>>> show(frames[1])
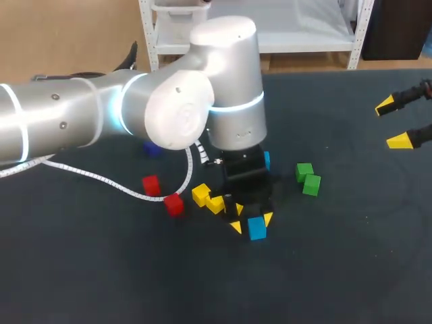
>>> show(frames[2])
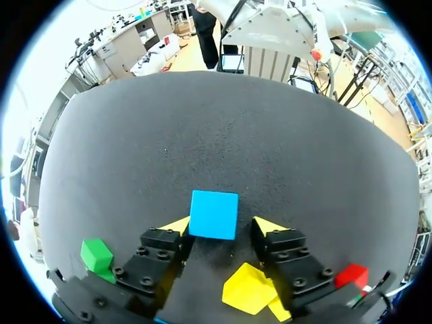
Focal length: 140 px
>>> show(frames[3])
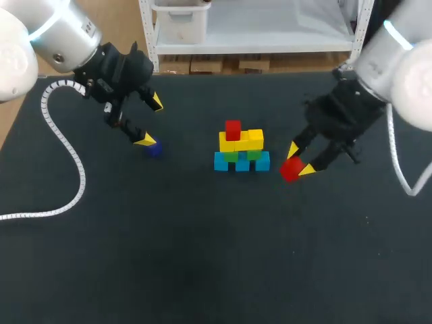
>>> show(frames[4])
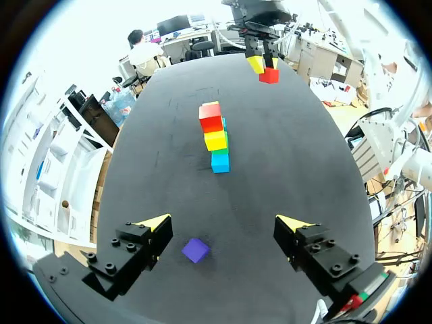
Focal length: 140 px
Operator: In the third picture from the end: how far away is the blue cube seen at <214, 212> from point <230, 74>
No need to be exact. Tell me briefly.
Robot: About 17 centimetres.
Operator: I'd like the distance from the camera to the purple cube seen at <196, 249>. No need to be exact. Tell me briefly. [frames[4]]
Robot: Estimated at 19 centimetres.
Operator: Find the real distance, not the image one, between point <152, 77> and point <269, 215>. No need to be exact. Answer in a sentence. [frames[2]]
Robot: I get 26 centimetres.
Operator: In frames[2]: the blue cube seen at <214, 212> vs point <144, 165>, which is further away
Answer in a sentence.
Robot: That would be point <144, 165>.
